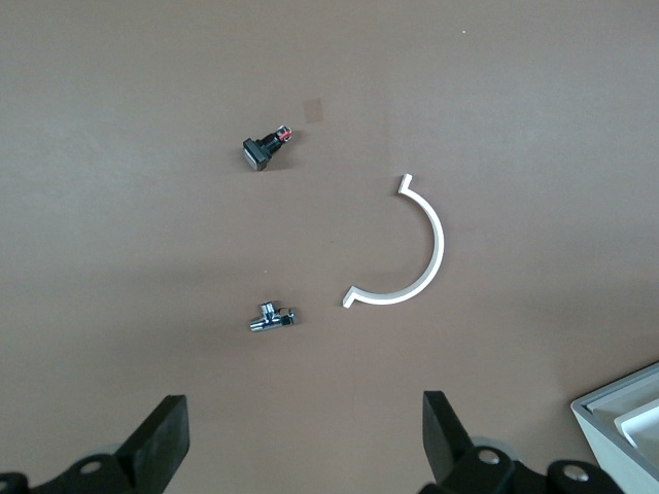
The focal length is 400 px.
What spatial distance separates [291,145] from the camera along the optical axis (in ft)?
1.717

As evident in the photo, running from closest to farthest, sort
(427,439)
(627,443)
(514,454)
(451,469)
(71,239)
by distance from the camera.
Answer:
(451,469) → (427,439) → (627,443) → (71,239) → (514,454)

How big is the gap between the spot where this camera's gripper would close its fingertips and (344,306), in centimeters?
38.0

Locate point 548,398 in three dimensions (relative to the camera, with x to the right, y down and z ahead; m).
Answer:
(0.311, 0.212, 0.570)

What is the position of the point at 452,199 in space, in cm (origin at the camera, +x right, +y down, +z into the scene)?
(16.0, -7.0, 53.1)

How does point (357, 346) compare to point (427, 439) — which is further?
point (357, 346)

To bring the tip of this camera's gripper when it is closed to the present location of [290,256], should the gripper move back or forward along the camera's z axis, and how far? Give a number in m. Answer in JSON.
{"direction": "forward", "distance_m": 0.381}

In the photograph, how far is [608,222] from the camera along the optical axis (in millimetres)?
532

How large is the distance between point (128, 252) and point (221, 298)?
0.143m

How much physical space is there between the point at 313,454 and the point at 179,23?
24.41 inches

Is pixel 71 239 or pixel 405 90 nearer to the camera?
pixel 405 90

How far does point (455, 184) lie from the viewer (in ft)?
1.732

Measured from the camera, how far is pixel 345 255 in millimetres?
544

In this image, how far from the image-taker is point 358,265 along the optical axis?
54.5 cm

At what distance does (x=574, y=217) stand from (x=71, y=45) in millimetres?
695

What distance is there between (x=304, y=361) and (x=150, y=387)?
0.228 m

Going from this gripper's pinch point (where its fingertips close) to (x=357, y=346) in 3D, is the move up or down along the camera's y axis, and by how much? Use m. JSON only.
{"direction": "down", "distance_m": 0.071}

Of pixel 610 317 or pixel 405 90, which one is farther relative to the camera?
pixel 610 317

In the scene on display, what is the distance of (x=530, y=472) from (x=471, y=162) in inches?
18.54

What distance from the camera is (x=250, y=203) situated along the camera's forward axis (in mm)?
535

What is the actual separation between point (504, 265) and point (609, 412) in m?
0.246

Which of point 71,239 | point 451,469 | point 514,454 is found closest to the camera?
point 451,469

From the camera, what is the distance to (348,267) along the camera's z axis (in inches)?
21.48

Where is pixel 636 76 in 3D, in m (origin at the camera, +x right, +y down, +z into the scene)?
(0.388, -0.223, 0.505)

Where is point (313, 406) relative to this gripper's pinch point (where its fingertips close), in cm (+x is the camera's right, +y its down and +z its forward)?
(-1.7, 16.2, 41.2)

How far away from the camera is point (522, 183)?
526 mm

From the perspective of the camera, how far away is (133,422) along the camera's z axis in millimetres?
584
